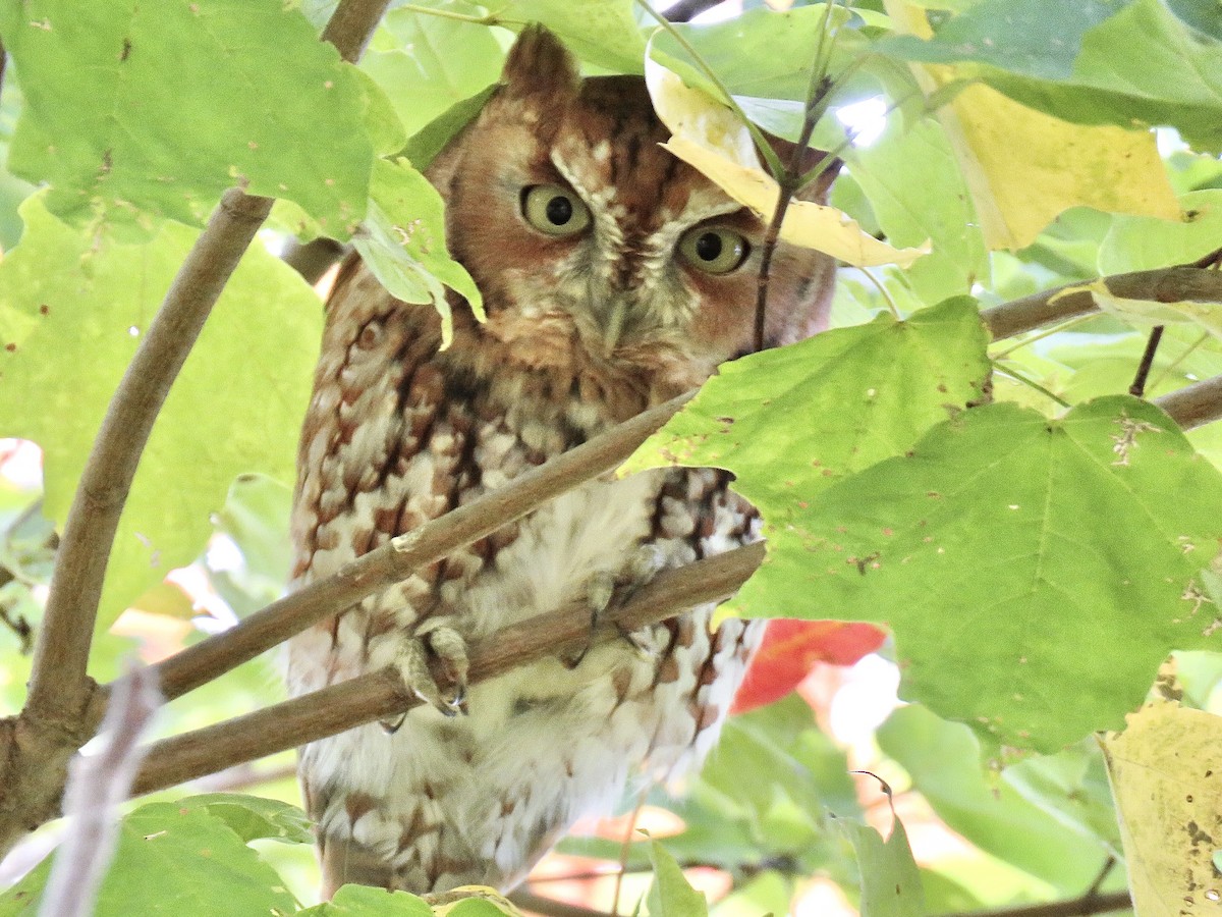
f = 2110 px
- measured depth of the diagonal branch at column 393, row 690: 0.43m.
